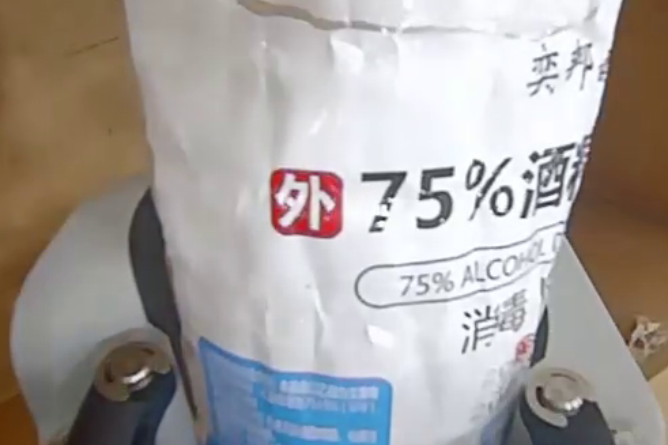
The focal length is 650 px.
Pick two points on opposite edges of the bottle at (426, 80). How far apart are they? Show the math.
Actual size: about 5.5 cm
Opposite edges: (138, 80), (606, 80)
Size in the image = 606 - 138 = 468 px
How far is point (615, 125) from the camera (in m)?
0.269
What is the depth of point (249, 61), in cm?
6.5
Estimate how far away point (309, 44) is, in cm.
6.3
